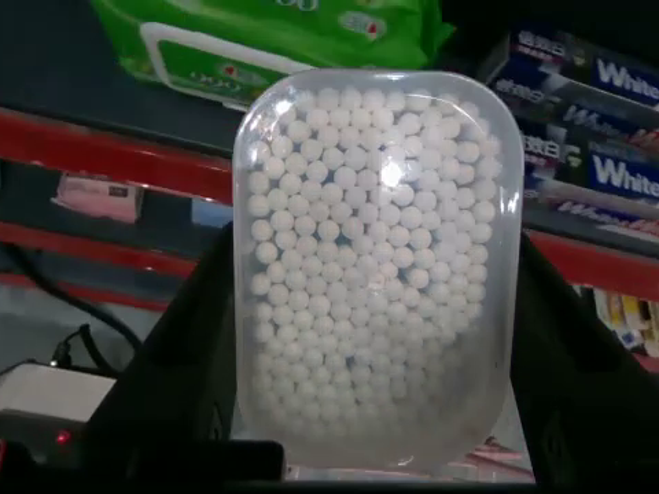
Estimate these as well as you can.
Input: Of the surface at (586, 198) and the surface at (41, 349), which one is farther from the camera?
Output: the surface at (41, 349)
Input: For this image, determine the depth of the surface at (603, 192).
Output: 31.1 centimeters
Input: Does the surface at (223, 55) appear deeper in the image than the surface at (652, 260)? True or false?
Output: false
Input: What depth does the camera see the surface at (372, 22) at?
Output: 25.4 centimeters
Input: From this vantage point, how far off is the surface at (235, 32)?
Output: 24.6 centimeters
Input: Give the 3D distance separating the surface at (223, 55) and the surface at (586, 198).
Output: 26.3 centimeters
